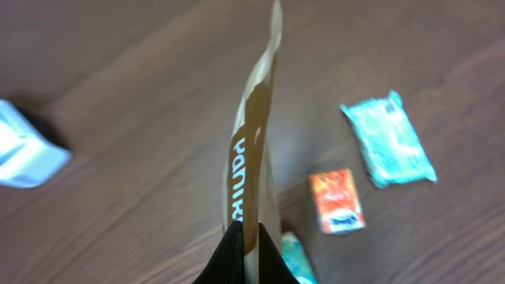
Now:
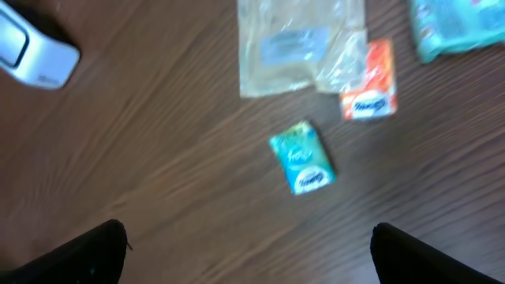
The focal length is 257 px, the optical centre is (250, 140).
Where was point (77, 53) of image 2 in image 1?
[67, 154]
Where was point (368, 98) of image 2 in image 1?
[341, 214]
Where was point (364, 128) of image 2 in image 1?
[339, 240]
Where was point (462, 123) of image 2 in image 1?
[413, 236]
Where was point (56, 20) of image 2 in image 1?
[51, 124]
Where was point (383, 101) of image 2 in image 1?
[353, 217]
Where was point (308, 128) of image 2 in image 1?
[294, 239]
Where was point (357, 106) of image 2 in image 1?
[334, 220]
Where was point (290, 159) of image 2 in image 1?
hidden
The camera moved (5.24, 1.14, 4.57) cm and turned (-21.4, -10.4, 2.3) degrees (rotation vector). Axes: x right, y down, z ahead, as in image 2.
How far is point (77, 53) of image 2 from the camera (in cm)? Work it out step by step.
Match in image 1: (67, 154)
Lens distortion: small
With the camera's turn undone = (67, 154) rotated by (21.4, 10.4, -2.3) degrees = (123, 65)
Shift in x = 123 - 77 = 46 px
Pixels from centre = 123 - 250 = -127 px
Depth = (focal length · move right - pixels from centre · move ahead) / shift = (257 · 5.24 - (-127) · 4.57) / 46 = (1346.68 - (-580.39)) / 46 = 1927.07 / 46 = 41.9 cm
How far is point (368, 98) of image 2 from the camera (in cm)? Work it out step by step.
Match in image 1: (341, 214)
Lens distortion: small
With the camera's turn undone = (341, 214) rotated by (21.4, 10.4, -2.3) degrees = (395, 113)
Shift in x = 395 - 368 = 27 px
Pixels from centre = 395 - 250 = 145 px
Depth = (focal length · move right - pixels from centre · move ahead) / shift = (257 · 5.24 - 145 · 4.57) / 27 = (1346.68 - 662.65) / 27 = 684.03 / 27 = 25.3 cm
